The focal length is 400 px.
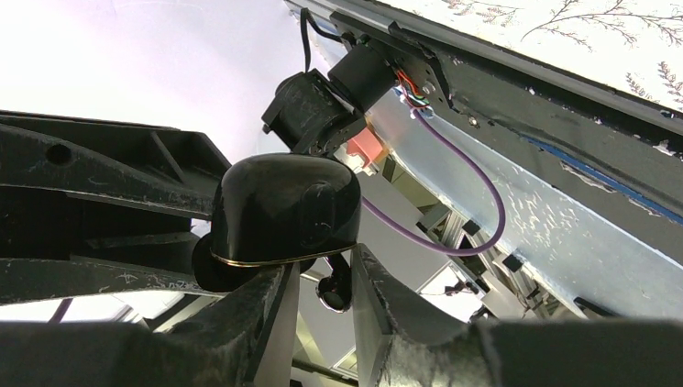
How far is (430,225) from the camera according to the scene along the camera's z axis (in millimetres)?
2467

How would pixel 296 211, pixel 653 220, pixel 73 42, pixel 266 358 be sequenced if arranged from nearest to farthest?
1. pixel 266 358
2. pixel 296 211
3. pixel 653 220
4. pixel 73 42

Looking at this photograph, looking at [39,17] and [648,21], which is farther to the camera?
[39,17]

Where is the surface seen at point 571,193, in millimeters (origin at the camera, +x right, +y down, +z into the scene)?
(197, 0, 346)

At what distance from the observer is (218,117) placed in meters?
0.73

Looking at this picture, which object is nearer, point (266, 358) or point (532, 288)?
point (266, 358)

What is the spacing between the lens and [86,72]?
580mm

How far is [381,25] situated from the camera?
408mm

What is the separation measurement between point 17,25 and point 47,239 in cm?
53.3

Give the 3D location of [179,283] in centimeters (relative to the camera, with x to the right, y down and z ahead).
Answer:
(-6.0, 3.3, 14.3)

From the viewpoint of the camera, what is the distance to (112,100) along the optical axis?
620 millimetres

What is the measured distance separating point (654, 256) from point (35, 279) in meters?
0.40

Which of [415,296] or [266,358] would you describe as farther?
[415,296]

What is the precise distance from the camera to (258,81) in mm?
730

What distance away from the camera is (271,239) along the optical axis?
0.379 feet

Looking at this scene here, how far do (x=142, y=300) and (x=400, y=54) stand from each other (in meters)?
0.37

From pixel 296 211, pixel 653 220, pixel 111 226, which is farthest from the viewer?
pixel 653 220

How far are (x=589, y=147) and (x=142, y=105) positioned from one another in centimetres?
63.6

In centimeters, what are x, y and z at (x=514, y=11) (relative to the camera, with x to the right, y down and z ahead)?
(10.0, -10.6, 23.3)

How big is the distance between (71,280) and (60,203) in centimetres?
3.4

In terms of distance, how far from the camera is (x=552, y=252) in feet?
1.74

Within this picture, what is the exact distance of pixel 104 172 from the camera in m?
0.14

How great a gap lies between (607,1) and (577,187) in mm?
185
